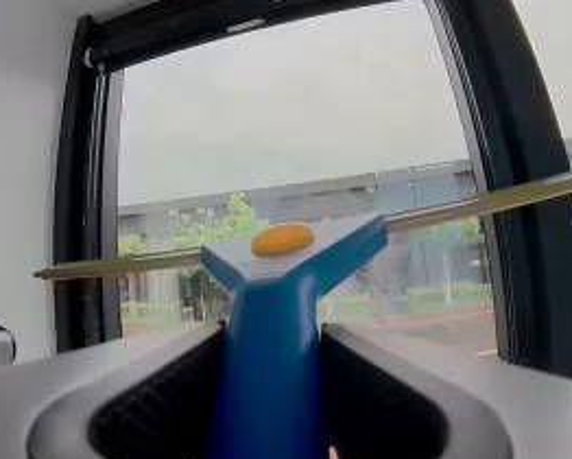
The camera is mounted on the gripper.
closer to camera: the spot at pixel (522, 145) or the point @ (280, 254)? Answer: The point @ (280, 254).
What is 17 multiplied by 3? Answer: 17 multiplied by 3 is 51.
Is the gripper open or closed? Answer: The gripper's jaws are apart, with a blue object between them.
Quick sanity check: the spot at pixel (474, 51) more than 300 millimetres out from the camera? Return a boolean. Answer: True
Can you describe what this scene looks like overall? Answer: The camera looks toward a large window with a dark frame, and outside there are green trees, a long grey building and a cloudy sky. In front of the window is a blue Y-shaped object with an orange oval on it, and a long thin bar extends to either side. Grey and black gripper parts fill the bottom of the view.
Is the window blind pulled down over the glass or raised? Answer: Raised
